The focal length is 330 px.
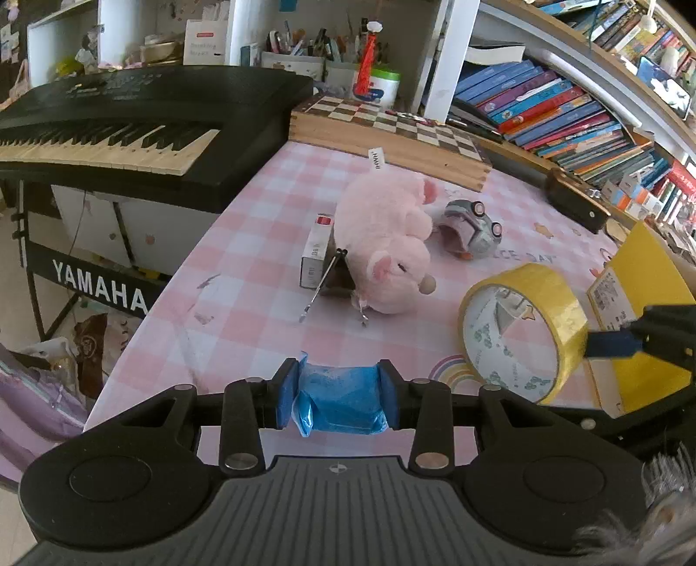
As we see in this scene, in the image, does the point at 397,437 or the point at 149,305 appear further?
the point at 149,305

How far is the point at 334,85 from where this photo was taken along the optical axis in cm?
61.4

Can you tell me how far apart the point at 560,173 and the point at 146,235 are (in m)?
1.09

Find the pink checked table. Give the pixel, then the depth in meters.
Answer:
[244,243], 0.261 meters

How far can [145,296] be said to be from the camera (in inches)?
26.52

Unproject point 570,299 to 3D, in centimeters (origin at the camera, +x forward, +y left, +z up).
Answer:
(16.2, -14.4, -0.6)

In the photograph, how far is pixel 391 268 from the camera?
0.665ft

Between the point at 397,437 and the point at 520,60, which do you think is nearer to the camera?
the point at 397,437

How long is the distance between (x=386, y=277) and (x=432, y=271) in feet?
0.30

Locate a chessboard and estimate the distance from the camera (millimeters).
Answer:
[391,130], 395 millimeters

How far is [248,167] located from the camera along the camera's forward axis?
34.2 cm

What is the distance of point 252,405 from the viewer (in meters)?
0.08

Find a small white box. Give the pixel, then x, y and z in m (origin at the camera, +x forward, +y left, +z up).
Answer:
[315, 257], at (0.219, 0.014, 0.022)

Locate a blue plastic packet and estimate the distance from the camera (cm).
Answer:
(342, 402), 11.5 cm

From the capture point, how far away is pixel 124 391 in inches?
6.20

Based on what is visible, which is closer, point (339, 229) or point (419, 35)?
point (339, 229)

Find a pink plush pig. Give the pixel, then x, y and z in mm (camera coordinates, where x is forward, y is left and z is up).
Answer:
[386, 243], at (206, -33, 29)

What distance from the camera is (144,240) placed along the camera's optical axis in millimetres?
914

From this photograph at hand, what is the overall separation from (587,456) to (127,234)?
114.9 cm

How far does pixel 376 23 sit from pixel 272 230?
0.42 metres

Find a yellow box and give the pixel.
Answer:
(640, 317)

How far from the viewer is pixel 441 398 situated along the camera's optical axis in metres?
0.09

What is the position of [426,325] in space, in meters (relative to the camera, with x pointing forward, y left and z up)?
(0.234, -0.067, -0.027)
